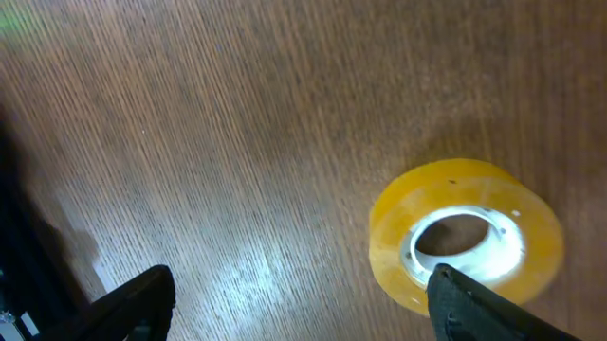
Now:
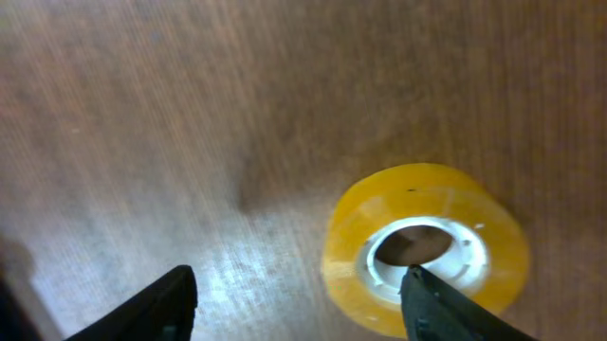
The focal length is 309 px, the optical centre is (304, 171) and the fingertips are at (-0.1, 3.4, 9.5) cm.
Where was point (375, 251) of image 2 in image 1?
[416, 240]
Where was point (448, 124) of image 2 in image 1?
[488, 126]
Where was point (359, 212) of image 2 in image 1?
[401, 204]
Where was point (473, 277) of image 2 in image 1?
[510, 261]
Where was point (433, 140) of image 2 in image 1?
[474, 141]
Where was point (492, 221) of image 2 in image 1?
[528, 208]
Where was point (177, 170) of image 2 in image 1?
[234, 167]
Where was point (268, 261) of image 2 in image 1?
[315, 252]
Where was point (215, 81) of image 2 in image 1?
[274, 87]
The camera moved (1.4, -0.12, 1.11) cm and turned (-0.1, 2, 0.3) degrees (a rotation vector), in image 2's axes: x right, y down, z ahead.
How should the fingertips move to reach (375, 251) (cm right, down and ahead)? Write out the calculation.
In image 1: (416, 240)
Lens distortion: small
Corrected for the turn = (416, 240) rotated by (0.1, -2, -0.3) degrees = (404, 238)
Shift in x = 404 − 375 = 29 px
Pixels from centre = 404 − 304 = 100 px
Depth = (focal length × move right − pixels from centre × move ahead) ÷ shift = (309 × 1.4 − 100 × 1.11) ÷ 29 = (432.6 − 111) ÷ 29 = 321.6 ÷ 29 = 11.1 cm
Right of the camera = (x − centre x) × depth ÷ focal length = (375 − 304) × 11.1 ÷ 309 = 2.6 cm
Down from the camera = (y − centre y) × depth ÷ focal length = (251 − 171) × 11.1 ÷ 309 = 2.9 cm
Offset = (right, down, depth) − fingertips = (2.6, 2.9, 11.1) − (-0.1, 3.4, 9.5) = (2.7, -0.5, 1.6) cm
Is that point where the fingertips would close? no
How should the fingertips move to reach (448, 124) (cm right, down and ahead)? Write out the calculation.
In image 1: (488, 126)
Lens distortion: small
Corrected for the turn = (488, 126) rotated by (0.1, -2, -0.3) degrees = (473, 125)
Shift in x = 473 − 448 = 25 px
Pixels from centre = 473 − 304 = 169 px
Depth = (focal length × move right − pixels from centre × move ahead) ÷ shift = (309 × 1.4 − 169 × 1.11) ÷ 25 = (432.6 − 187.59) ÷ 25 = 245.01 ÷ 25 = 9.8 cm
Right of the camera = (x − centre x) × depth ÷ focal length = (448 − 304) × 9.8 ÷ 309 = 4.6 cm
Down from the camera = (y − centre y) × depth ÷ focal length = (124 − 171) × 9.8 ÷ 309 = -1.5 cm
Offset = (right, down, depth) − fingertips = (4.6, -1.5, 9.8) − (-0.1, 3.4, 9.5) = (4.7, -4.9, 0.3) cm
Is that point where the fingertips would close? no
